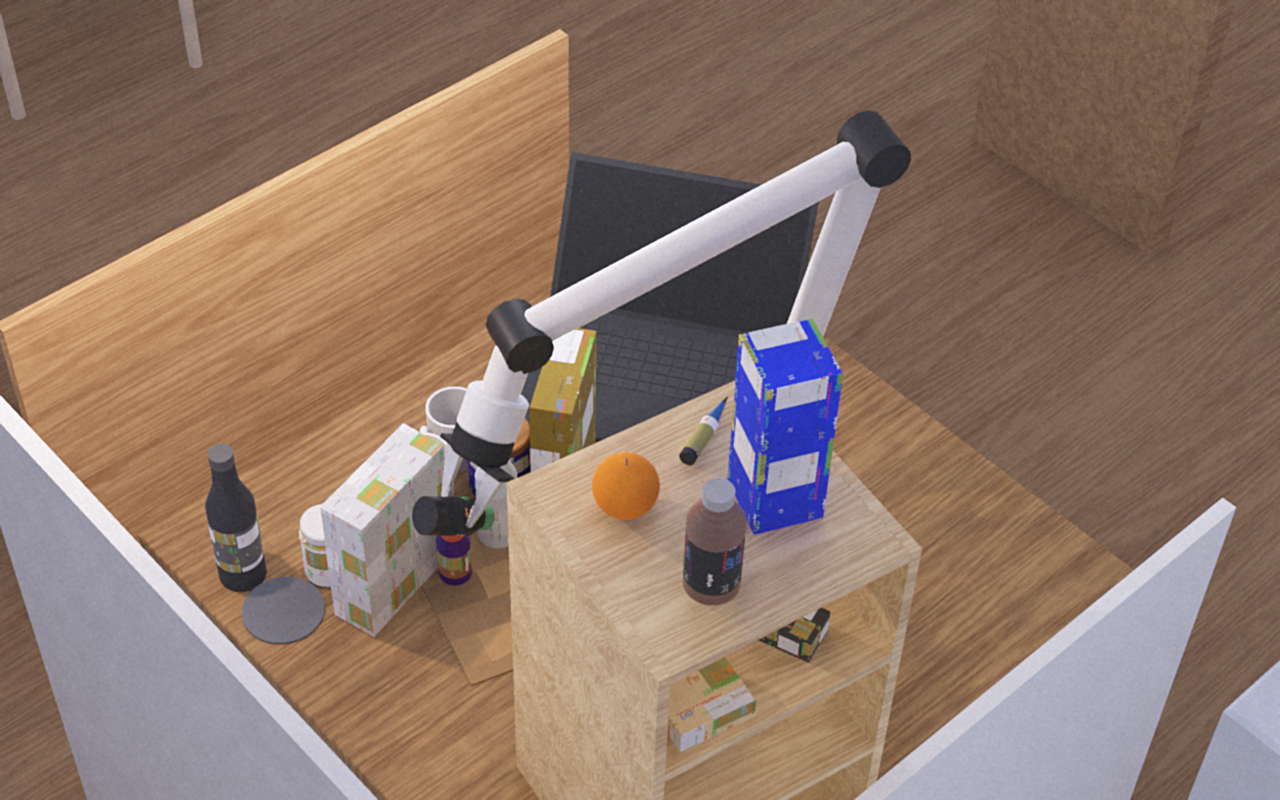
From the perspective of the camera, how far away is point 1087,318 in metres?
3.936

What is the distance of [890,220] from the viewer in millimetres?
4111

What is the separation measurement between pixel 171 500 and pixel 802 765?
4.016 ft

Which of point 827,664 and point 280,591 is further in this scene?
point 280,591

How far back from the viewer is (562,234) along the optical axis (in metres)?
2.948

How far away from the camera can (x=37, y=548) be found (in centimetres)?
241.9

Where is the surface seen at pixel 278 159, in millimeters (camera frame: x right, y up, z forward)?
(-727, 483, 4192)

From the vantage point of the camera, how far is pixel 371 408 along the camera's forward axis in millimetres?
2841

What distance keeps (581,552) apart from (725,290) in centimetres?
96.3

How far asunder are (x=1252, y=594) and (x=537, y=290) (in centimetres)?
130.0

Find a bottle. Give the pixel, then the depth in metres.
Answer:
(714, 545), 1.918 metres

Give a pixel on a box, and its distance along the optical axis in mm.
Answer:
(783,425), 1934 mm

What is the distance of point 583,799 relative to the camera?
227.4cm

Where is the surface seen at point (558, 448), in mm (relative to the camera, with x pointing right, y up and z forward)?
(-101, -60, 2595)

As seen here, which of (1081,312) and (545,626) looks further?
(1081,312)

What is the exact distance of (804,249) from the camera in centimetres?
289.2

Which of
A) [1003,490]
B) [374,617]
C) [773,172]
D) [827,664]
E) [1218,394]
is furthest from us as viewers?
[773,172]

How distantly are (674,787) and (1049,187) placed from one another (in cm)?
225.9

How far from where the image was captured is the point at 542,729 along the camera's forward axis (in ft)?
7.569
